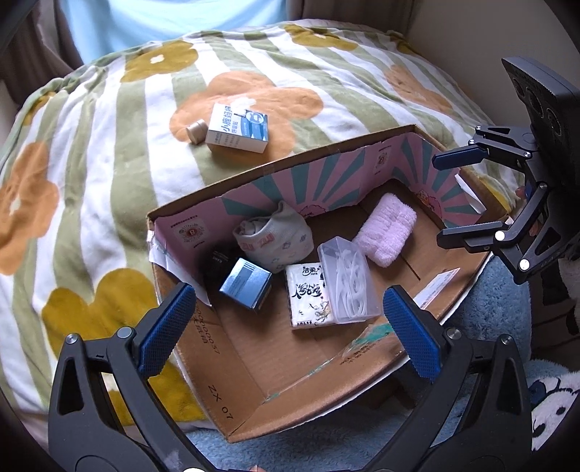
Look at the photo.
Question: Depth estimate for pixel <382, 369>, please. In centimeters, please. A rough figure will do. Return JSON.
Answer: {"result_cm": 10}

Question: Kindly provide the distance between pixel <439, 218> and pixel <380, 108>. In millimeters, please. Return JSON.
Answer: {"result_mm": 235}

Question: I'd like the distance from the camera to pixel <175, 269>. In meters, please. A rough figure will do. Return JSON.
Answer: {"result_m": 0.15}

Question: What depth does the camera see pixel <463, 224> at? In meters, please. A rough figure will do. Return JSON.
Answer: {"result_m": 0.22}

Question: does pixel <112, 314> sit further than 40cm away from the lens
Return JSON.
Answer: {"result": false}

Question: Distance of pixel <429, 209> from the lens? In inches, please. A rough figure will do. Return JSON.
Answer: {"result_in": 11}

